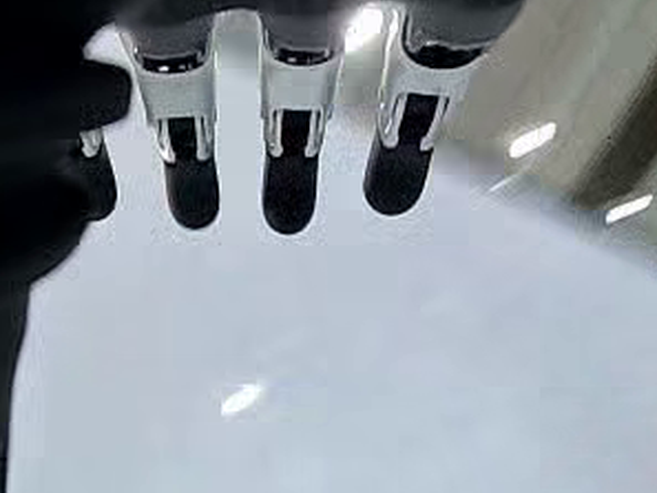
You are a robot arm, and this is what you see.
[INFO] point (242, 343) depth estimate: 511 millimetres
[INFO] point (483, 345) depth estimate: 451 millimetres
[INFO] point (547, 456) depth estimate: 417 millimetres
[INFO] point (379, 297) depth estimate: 490 millimetres
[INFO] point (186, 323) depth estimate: 528 millimetres
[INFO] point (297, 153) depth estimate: 191 millimetres
